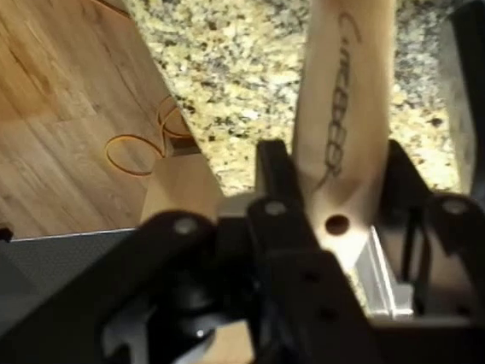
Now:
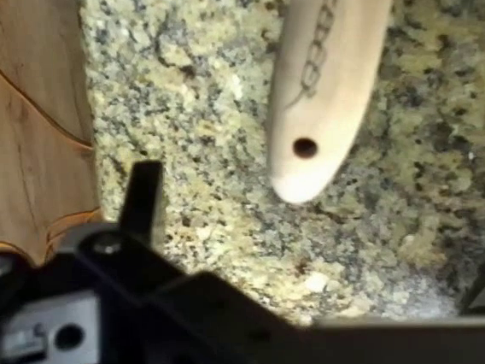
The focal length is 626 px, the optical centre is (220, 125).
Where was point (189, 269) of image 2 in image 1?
[232, 68]
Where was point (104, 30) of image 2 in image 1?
out of view
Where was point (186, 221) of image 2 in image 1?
[212, 26]
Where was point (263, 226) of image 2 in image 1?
[276, 9]
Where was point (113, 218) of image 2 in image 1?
[156, 41]
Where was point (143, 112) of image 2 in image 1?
out of view
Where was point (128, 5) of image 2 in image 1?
out of view
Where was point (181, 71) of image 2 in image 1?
out of view
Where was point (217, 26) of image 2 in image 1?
out of view
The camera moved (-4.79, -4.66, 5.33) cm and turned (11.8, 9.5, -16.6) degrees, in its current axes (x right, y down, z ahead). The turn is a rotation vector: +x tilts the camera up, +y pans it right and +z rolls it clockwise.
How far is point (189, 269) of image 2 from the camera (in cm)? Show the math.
Same point in image 1: (232, 68)
Lens distortion: small
Without the rotation = (232, 68) rotated by (-11.8, -9.5, 16.6) degrees = (126, 187)
Shift in y = 187 - 269 = -82 px
Pixels from centre = 187 - 125 = 62 px
Depth = (focal length × move down - pixels from centre × move ahead) / shift = (626 × (-4.66) - 62 × 5.33) / (-82) = (-2917.16 - 330.46) / (-82) = -3247.62 / (-82) = 39.6 cm
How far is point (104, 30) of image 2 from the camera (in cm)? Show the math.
Same point in image 1: out of view, so can't triangulate
Estimated depth ≈ 31.0 cm
